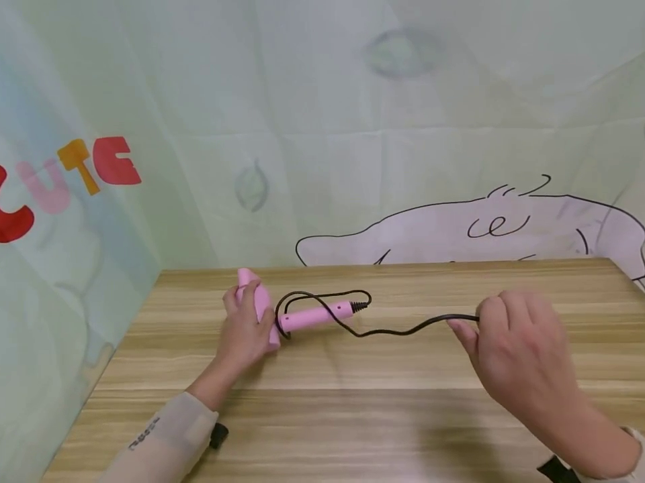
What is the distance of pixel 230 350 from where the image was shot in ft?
1.488

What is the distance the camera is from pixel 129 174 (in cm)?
57.7

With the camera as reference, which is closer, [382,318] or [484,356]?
[484,356]

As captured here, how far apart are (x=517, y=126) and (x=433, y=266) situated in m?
0.334

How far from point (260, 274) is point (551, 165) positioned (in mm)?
600

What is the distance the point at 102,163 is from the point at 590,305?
917 mm

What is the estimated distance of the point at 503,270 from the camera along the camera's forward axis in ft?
2.303

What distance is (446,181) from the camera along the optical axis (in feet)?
1.977

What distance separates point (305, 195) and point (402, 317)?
0.316 m

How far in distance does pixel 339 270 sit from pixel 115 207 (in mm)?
461

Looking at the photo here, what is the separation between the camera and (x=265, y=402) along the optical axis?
1.659ft

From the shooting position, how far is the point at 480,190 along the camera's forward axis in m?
0.617

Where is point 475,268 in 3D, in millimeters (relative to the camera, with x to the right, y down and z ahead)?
(324, 63, 710)

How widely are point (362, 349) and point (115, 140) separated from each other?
57.4 cm

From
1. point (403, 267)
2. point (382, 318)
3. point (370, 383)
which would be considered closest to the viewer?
point (370, 383)

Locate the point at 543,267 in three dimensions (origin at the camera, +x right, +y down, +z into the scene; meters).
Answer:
(0.461, 0.060, 0.706)

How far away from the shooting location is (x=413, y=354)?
1.825 ft

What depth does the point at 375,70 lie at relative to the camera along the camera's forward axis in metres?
0.481

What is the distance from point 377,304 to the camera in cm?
65.2

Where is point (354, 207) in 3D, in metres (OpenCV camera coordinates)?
(0.062, -0.072, 0.642)

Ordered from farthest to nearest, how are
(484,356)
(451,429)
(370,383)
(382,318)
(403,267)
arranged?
(403,267), (382,318), (370,383), (451,429), (484,356)

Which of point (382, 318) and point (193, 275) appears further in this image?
point (193, 275)

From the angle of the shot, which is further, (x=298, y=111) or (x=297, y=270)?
(x=297, y=270)
